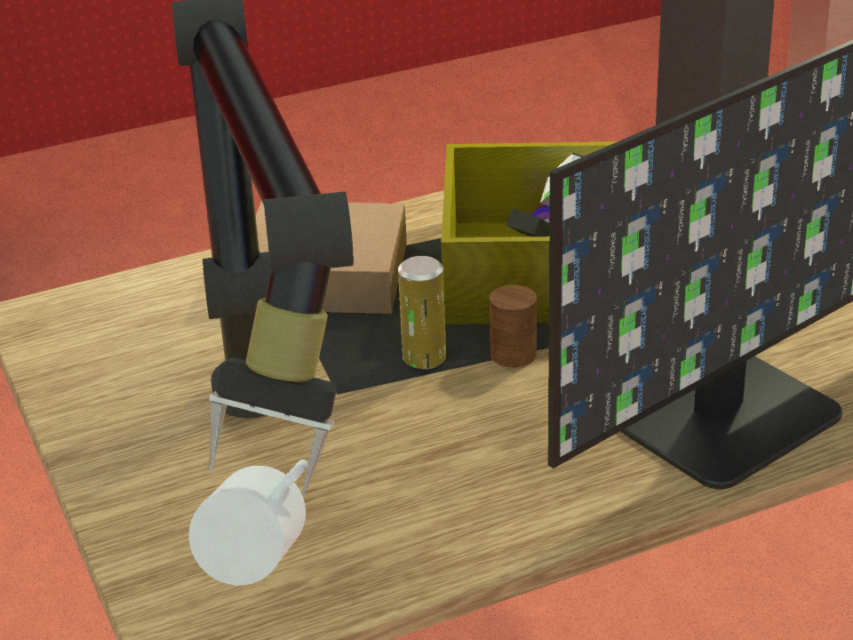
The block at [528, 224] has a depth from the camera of 207 cm.
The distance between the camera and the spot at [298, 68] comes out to 463 cm.
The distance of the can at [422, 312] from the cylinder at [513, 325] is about 11 cm.
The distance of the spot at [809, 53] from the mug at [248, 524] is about 333 cm.
